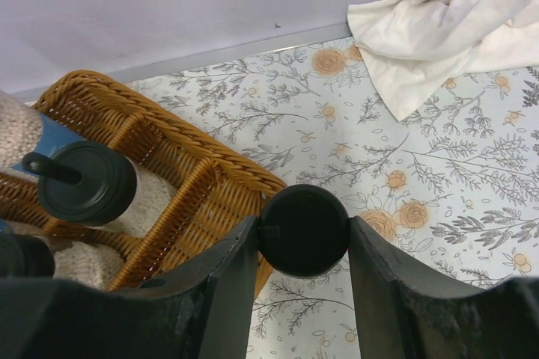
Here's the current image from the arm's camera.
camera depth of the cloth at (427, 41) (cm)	33.9
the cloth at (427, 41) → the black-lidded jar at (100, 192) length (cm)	33.4
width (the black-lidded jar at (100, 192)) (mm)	57
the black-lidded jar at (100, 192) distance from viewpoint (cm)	23.1
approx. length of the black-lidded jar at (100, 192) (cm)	11.2
